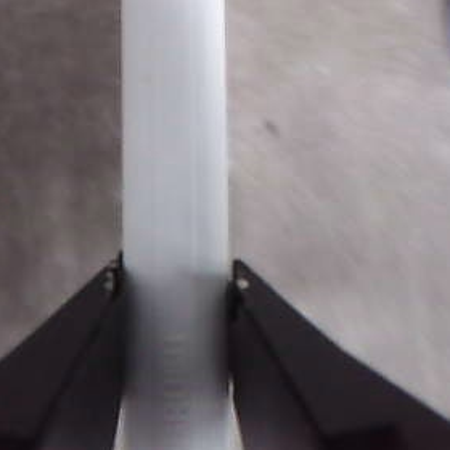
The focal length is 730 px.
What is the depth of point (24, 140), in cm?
21.6
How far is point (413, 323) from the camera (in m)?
0.23
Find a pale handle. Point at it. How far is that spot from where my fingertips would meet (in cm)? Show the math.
Where the fingertips would meet: pixel (176, 286), depth ≈ 13.3 cm
Pale handle: pixel (175, 153), depth ≈ 11.7 cm
Ahead = object depth − fingertip depth = 11.7 − 13.3 = -1.6 cm
Right of the fingertips ≈ 0.0 cm
Down from the fingertips ≈ -2.5 cm
Total distance = √(ahead² + right² + down²) = √((-1.6)² + 0.0² + (-2.5)²) = 3.0 cm
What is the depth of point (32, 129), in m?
0.22
